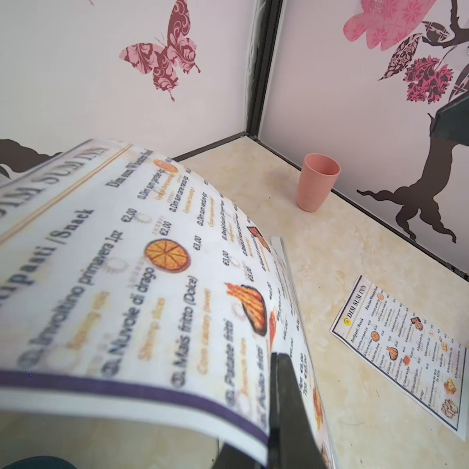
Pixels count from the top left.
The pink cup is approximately 6.9 cm in width.
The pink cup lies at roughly 57.4 cm from the camera.
